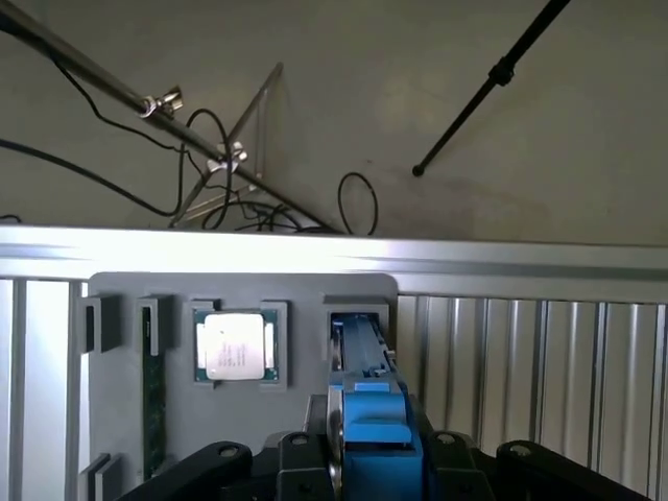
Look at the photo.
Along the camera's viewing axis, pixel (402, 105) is 1.105 meters out.
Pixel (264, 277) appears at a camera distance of 0.273 meters.
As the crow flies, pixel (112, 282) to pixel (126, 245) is 0.026 meters.
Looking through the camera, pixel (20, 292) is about 0.284 meters away.
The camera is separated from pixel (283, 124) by 1.108 meters.
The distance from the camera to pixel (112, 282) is 0.275 meters.
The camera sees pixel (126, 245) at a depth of 0.279 meters.
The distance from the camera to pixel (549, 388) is 0.276 meters.
